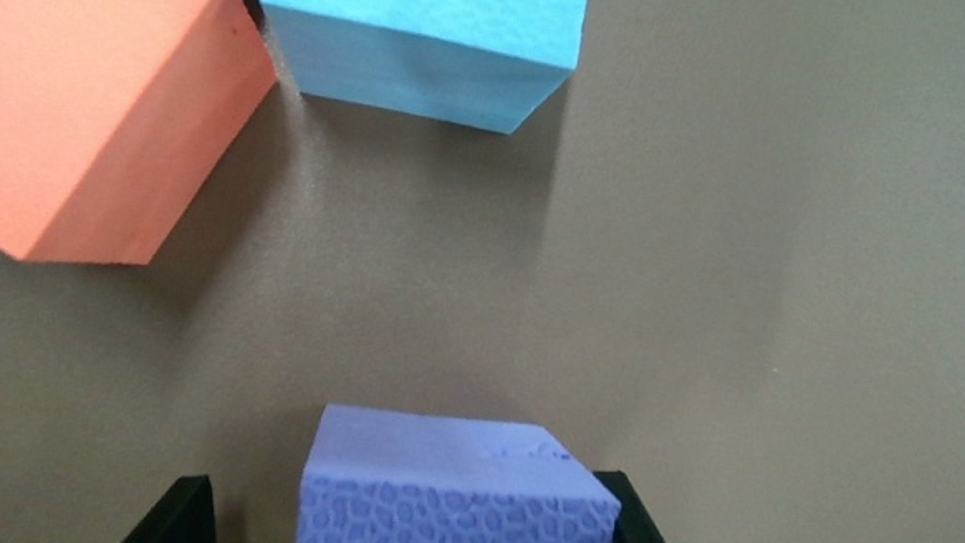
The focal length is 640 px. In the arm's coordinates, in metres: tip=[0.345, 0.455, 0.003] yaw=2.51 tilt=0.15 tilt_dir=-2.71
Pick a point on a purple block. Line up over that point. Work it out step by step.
Purple block: pixel (451, 530)
Going straight down, the gripper lands at: (403, 484)
Gap right in the picture ≈ 0.008 m
Gap up in the picture ≈ 0.008 m, ignoring height (the point only appears below the landing spot because of the viewpoint)
Picture right, in the arm's axes = (cos(yaw), sin(yaw)) = (cos(2.51), sin(2.51)) = (-0.807, 0.590)
Picture up, in the arm's axes = (-sin(yaw), cos(yaw)) = (-0.590, -0.807)
Move = gap right × picture right + gap up × picture up = 0.008 × (-0.807, 0.590) + 0.008 × (-0.590, -0.807) = (-0.011, -0.002) m
Target = tip + move = (0.345, 0.455) + (-0.011, -0.002) = (0.334, 0.453) m
Distance to move = √((-0.011)² + (-0.002)²) = 0.011 m
Lined up before moving (within 0.02 m)? 0.011 < 0.02, so yes
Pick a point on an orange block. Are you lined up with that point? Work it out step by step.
Orange block: pixel (90, 58)
Going straight down, the gripper lands at: (403, 484)
Gap right in the picture ≈ -0.053 m
Gap up in the picture ≈ 0.093 m
Picture right, in the arm's axes = (cos(yaw), sin(yaw)) = (cos(2.51), sin(2.51)) = (-0.807, 0.590)
Picture up, in the arm's axes = (-sin(yaw), cos(yaw)) = (-0.590, -0.807)
Move = gap right × picture right + gap up × picture up = -0.053 × (-0.807, 0.590) + 0.093 × (-0.590, -0.807) = (-0.012, -0.106) m
Target = tip + move = (0.345, 0.455) + (-0.012, -0.106) = (0.333, 0.349) m
Distance to move = √((-0.012)² + (-0.106)²) = 0.107 m
Lined up (within 0.02 m)? 0.107 ≥ 0.02, so no
